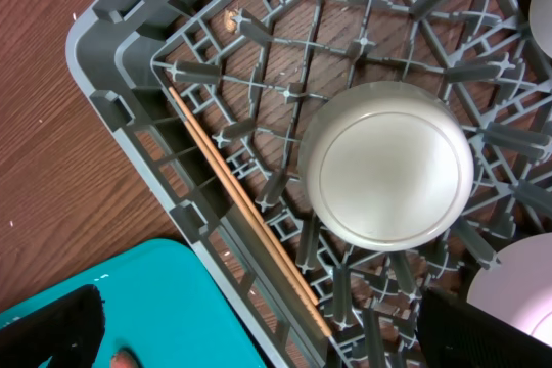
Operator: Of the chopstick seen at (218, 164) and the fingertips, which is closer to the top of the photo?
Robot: the chopstick seen at (218, 164)
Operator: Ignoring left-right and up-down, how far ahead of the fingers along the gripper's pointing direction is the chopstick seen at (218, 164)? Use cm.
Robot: 20.8
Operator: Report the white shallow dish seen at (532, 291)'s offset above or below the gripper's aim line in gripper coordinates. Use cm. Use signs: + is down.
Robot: +7.7
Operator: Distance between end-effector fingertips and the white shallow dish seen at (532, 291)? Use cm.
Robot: 20.8
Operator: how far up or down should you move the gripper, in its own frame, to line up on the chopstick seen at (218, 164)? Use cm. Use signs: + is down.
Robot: +3.8
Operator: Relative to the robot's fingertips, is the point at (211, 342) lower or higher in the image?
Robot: lower
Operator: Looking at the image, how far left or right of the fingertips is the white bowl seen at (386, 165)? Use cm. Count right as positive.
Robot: +7.5
